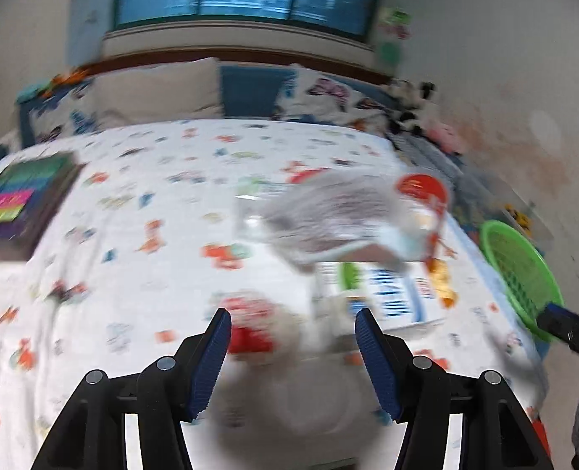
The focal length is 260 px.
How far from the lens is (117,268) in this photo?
0.211 meters

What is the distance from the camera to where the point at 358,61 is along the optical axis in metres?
1.692

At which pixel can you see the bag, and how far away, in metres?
[325, 222], 0.191 metres

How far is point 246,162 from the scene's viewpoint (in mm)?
388

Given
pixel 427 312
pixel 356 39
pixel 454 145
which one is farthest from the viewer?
pixel 356 39

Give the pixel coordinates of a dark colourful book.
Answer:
(19, 202)

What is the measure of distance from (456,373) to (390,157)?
1.497ft

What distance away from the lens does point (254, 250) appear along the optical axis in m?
0.257

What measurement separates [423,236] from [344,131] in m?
0.489

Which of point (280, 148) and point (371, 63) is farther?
point (371, 63)

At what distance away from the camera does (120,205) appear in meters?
0.275

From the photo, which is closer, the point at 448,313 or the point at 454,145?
the point at 448,313

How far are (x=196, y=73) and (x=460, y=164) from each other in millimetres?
1271

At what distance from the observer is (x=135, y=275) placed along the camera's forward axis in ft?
0.688

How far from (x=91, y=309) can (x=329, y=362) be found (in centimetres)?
21.0

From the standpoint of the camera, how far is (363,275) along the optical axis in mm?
199

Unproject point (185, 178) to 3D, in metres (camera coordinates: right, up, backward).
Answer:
(-0.144, 0.079, -0.332)

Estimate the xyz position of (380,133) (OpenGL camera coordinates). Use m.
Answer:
(0.459, 0.522, -1.195)

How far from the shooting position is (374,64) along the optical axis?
5.548 feet
